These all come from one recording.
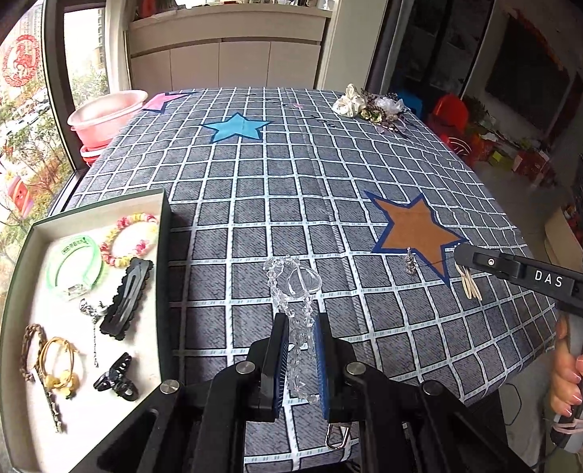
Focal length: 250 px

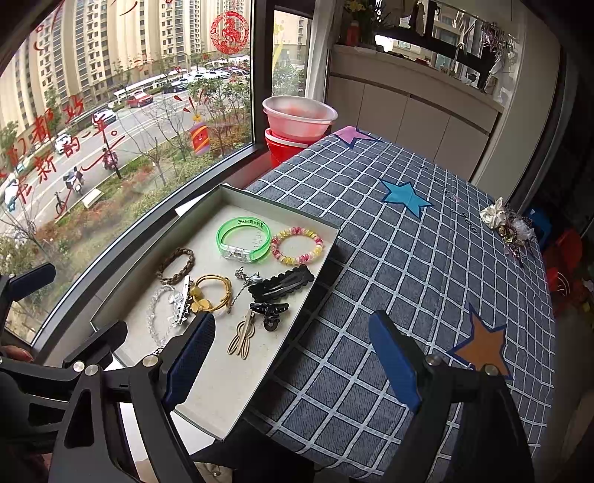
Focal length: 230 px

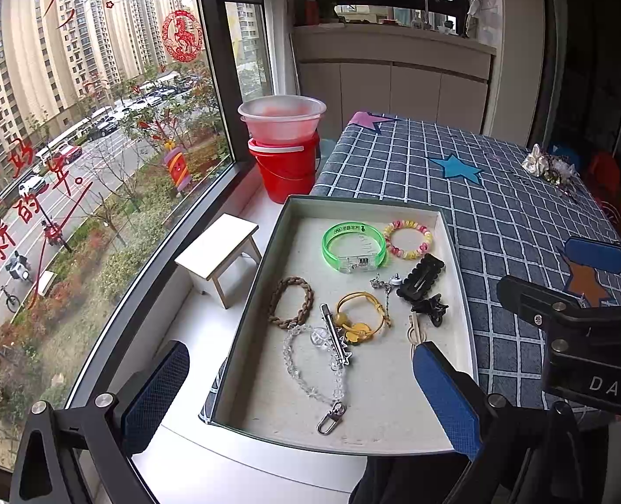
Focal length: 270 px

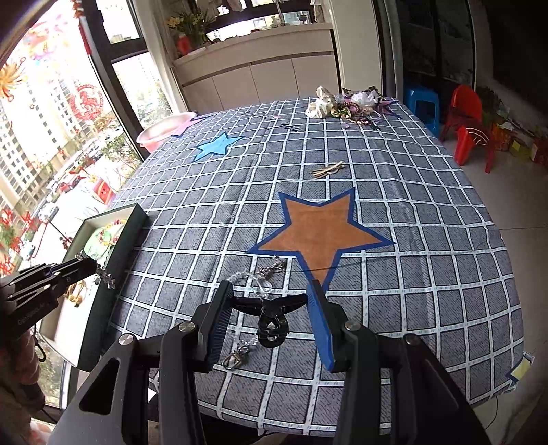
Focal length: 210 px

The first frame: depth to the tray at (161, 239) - 20 cm
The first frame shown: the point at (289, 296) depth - 20 cm
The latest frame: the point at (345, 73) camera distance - 95 cm
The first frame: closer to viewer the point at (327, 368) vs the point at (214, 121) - the point at (327, 368)
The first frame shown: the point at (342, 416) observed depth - 6 cm
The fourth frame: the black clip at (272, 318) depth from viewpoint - 11 cm
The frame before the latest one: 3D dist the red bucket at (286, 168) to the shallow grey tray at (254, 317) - 102 cm
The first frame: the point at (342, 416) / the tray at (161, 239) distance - 20 cm
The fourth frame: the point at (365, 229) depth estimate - 22 cm
